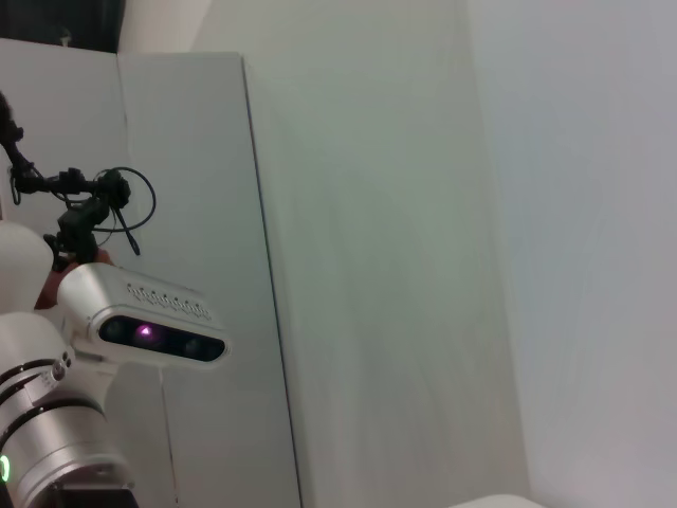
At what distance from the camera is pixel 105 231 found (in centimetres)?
152.7

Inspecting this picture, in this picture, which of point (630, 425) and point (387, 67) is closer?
point (630, 425)

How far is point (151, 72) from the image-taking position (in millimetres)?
1668

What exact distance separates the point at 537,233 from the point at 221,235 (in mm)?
1167

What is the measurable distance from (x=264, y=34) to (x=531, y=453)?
1.28 meters

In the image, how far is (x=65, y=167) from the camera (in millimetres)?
1555

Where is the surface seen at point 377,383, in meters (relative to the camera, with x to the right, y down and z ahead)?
(0.067, 0.268, 1.345)

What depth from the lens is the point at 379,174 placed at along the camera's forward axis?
4.093 feet

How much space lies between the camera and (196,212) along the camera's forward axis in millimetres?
1682

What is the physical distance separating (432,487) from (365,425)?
24.7cm

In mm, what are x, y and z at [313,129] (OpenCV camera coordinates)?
(-72, -289, 1463)

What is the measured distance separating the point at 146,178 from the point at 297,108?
43.4cm

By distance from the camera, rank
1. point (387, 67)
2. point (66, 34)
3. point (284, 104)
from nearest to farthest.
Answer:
point (387, 67) → point (284, 104) → point (66, 34)

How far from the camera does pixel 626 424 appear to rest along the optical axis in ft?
1.93

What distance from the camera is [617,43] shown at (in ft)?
1.83

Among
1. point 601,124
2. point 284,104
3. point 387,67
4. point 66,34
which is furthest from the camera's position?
point 66,34

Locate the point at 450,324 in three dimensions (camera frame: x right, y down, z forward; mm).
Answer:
(179, 117, 1096)

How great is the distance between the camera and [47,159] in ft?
5.04

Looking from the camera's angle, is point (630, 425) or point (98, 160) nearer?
point (630, 425)

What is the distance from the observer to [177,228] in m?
1.66

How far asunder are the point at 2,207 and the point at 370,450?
983 millimetres

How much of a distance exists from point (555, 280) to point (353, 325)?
79.1cm
